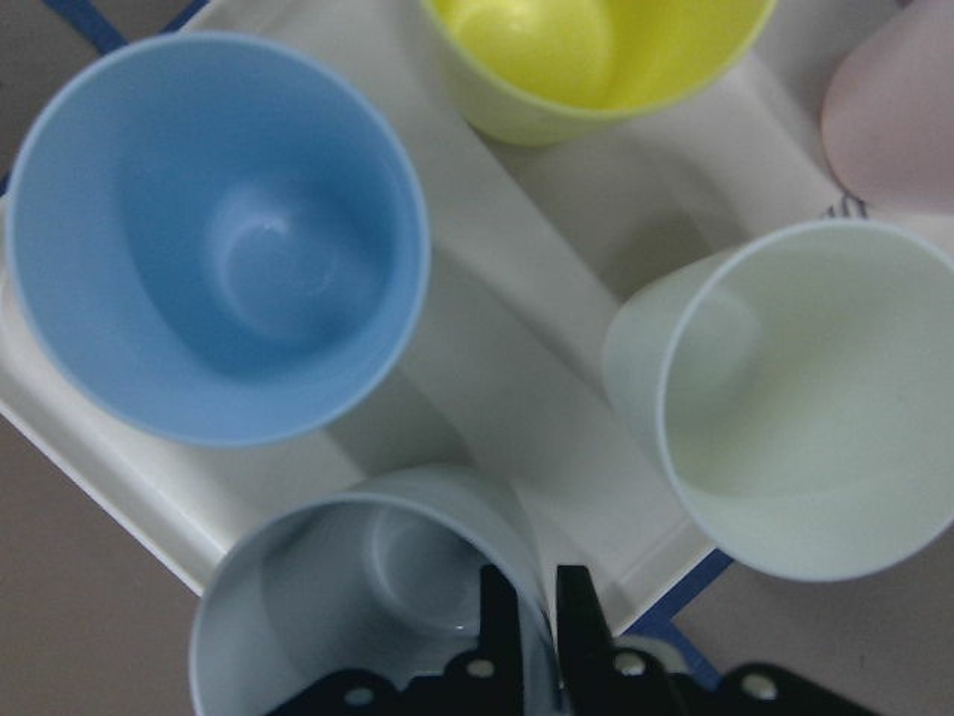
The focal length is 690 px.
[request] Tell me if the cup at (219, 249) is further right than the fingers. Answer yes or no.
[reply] no
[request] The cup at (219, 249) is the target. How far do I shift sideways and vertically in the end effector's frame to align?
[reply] In the gripper frame, pointing the fingers straight at the cup at (219, 249) calls for a shift of 8.7 centimeters to the left and 8.4 centimeters up.
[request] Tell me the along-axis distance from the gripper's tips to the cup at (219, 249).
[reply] That'd be 4.5 centimeters.
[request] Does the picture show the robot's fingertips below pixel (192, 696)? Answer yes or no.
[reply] No.
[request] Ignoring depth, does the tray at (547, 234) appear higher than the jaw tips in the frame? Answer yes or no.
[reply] Yes.
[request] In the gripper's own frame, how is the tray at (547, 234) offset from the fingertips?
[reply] It's 0.8 centimeters to the right, 9.0 centimeters up and 6.5 centimeters forward in the gripper's frame.
